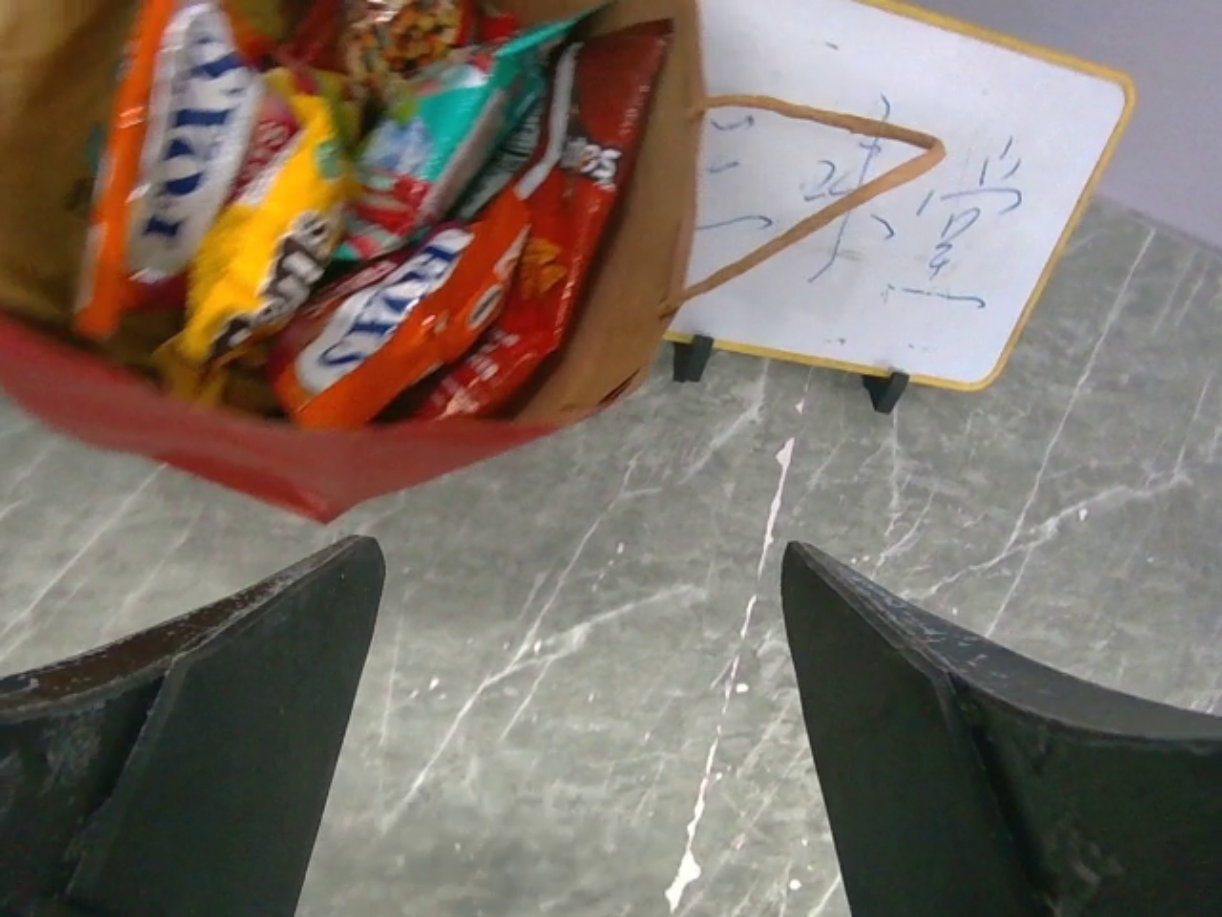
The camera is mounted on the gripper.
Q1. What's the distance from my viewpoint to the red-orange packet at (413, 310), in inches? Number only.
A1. 11.6

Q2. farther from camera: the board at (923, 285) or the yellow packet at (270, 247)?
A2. board

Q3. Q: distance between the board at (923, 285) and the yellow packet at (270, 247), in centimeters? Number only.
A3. 40.0

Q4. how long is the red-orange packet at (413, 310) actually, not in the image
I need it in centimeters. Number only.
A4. 12.8

